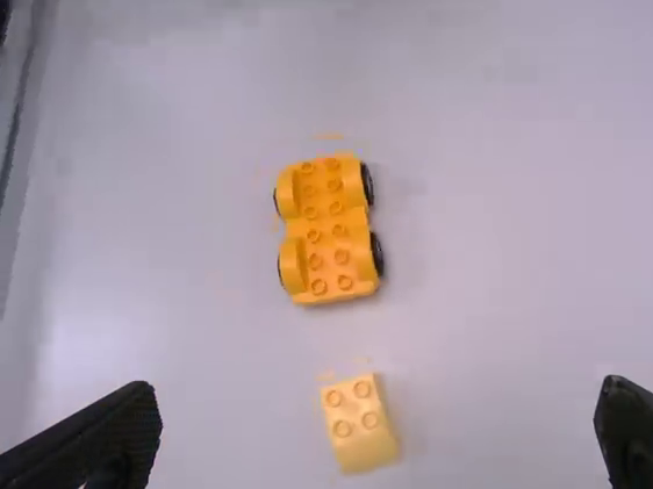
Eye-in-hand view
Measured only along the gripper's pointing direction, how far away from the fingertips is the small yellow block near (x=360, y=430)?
10.0 centimetres

